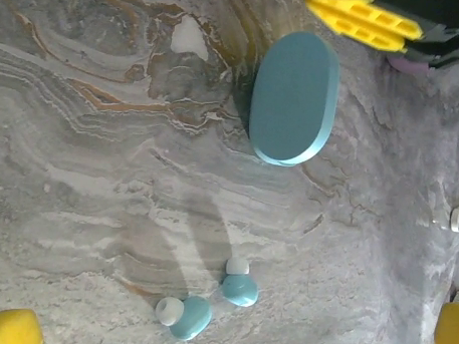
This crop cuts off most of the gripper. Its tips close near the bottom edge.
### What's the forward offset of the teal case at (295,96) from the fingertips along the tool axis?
Approximately 11.1 centimetres.

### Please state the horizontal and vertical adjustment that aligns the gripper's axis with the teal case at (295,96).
2.7 centimetres to the right, 2.8 centimetres up.

